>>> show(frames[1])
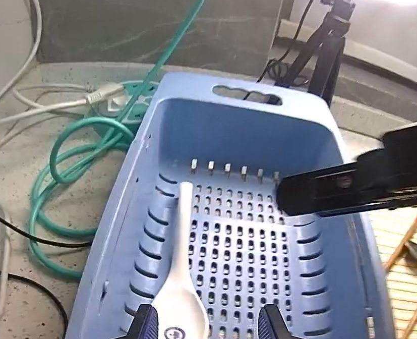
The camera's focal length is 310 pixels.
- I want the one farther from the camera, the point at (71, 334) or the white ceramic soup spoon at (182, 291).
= white ceramic soup spoon at (182, 291)
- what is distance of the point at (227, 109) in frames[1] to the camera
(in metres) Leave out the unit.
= 0.296
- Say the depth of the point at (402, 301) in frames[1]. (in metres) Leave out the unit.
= 0.206
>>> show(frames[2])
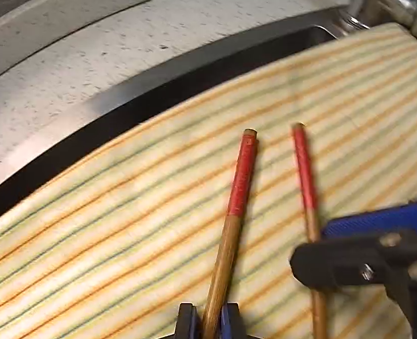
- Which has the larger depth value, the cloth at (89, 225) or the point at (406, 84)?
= point at (406, 84)
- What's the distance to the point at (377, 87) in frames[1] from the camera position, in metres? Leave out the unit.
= 0.439
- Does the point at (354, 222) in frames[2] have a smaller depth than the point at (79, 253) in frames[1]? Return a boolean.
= true
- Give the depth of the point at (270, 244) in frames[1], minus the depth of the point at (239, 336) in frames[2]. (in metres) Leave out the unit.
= 0.177
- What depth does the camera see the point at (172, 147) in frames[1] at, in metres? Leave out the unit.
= 0.314
